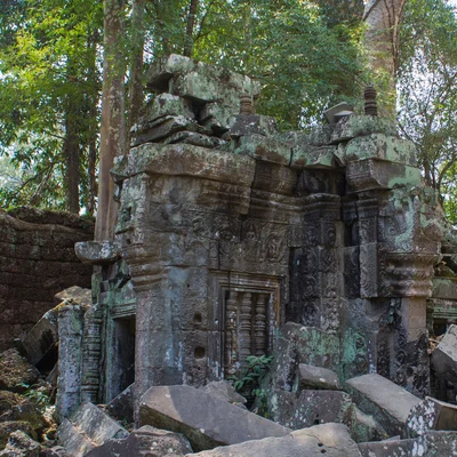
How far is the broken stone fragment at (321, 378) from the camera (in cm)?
523.8
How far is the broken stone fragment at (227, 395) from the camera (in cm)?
518.0
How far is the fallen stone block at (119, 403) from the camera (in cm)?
588.3
